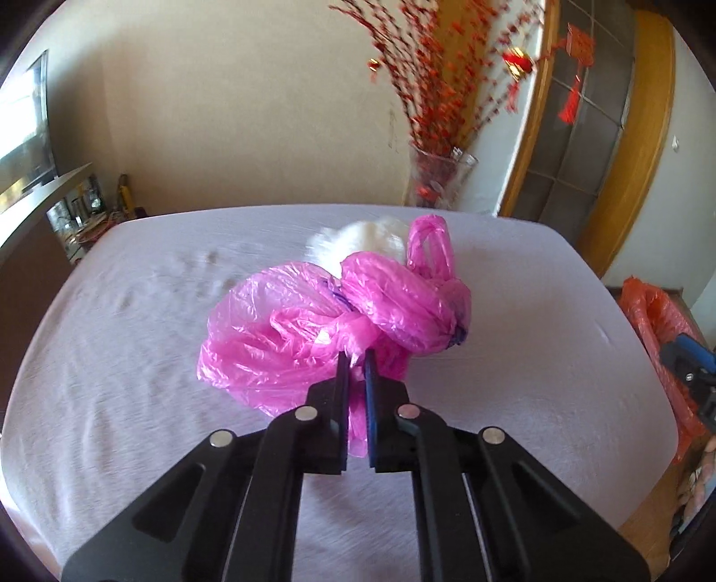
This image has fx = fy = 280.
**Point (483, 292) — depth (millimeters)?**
231

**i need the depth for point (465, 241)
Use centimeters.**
29.0

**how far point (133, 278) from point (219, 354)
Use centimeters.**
17.5

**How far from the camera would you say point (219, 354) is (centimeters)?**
13.0

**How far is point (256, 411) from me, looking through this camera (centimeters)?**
14.1

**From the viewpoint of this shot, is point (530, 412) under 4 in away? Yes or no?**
no

